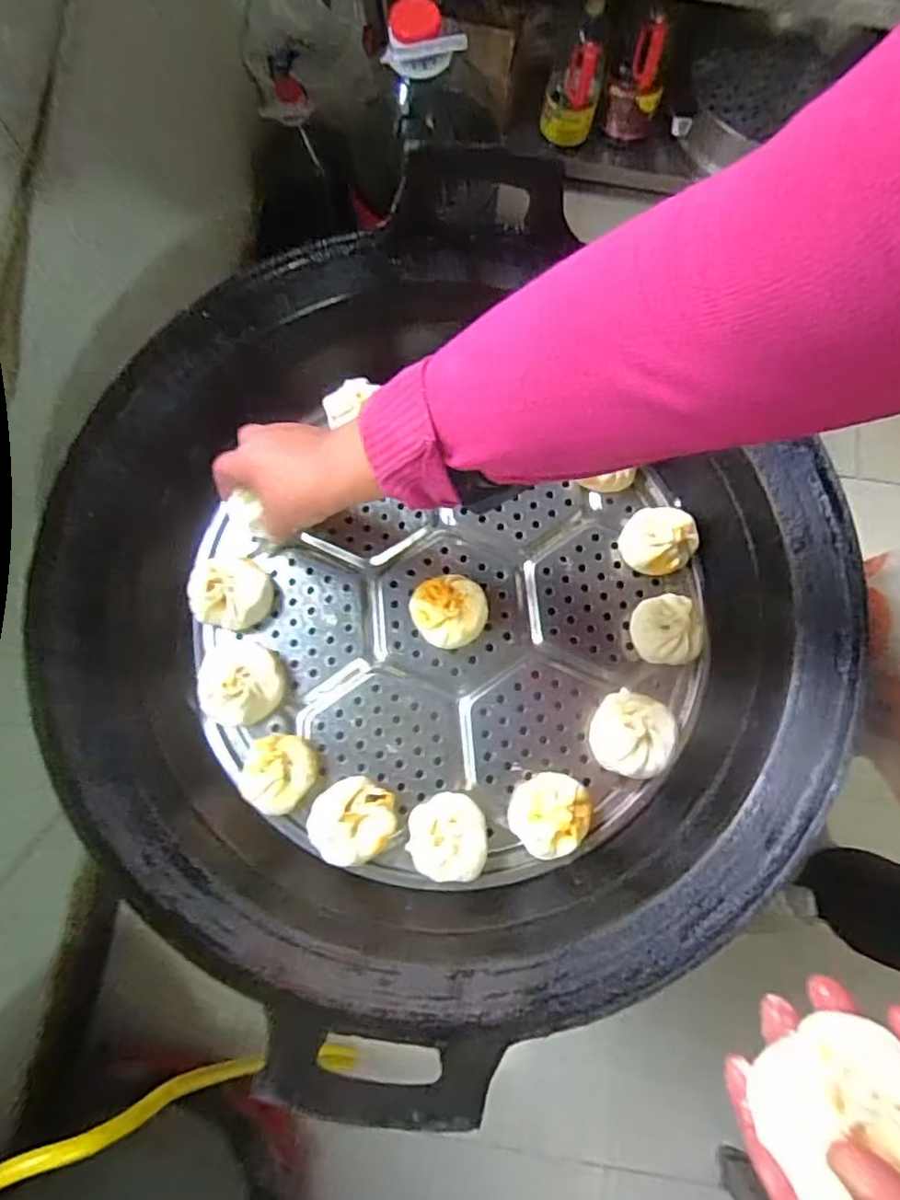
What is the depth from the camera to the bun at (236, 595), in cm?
54.7
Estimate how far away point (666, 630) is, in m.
0.527
